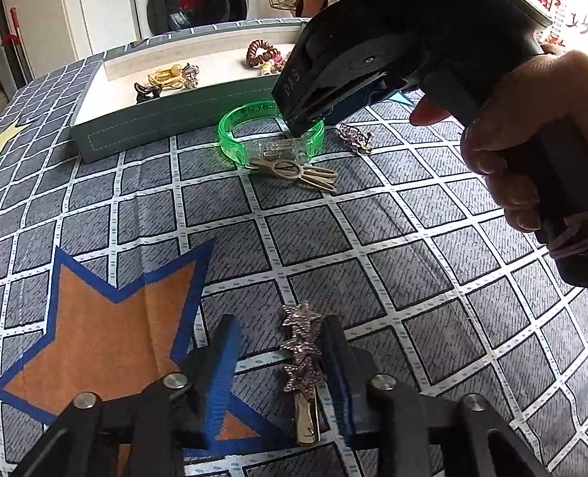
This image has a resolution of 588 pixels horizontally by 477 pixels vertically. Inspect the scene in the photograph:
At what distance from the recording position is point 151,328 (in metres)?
0.12

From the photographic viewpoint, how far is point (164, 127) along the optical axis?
0.690 ft

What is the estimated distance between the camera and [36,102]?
31.0cm

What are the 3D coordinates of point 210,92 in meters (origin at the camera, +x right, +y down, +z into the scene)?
(-0.061, -0.109, 0.204)

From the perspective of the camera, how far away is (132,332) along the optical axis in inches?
4.79

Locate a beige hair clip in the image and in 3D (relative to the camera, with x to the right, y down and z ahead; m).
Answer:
(296, 169), at (0.002, -0.044, 0.190)

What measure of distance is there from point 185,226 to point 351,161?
0.380ft

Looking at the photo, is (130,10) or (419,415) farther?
(130,10)

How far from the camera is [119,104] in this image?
26.1 cm

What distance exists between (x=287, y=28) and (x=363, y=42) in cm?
36.6

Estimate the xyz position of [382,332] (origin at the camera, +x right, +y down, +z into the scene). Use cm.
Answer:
(4.0, 4.2, 12.9)

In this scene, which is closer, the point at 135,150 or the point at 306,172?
the point at 306,172

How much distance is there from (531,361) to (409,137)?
187 millimetres

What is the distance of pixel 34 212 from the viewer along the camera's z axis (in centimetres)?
16.5

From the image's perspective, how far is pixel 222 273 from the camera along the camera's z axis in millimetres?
144

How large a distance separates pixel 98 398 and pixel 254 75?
0.31 meters

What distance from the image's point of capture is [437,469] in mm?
91

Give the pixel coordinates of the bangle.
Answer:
[236, 120]

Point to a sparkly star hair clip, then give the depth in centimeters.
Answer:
[301,360], 11.8 centimeters

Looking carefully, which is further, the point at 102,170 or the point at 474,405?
the point at 102,170
